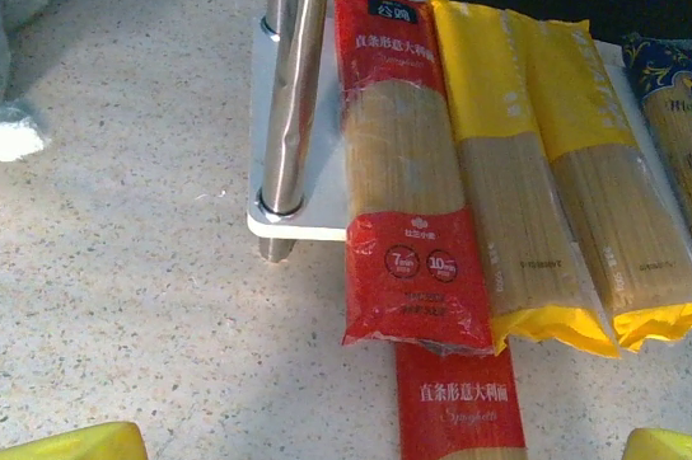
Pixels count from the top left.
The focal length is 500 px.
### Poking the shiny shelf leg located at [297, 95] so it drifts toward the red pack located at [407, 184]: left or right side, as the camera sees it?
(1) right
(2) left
2

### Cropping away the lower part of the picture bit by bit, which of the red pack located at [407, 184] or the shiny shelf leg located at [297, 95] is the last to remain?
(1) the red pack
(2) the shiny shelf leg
2

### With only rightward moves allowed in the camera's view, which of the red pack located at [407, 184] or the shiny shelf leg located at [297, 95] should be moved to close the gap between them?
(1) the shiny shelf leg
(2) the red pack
1

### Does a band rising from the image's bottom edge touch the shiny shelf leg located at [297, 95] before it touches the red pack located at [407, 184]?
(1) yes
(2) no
2

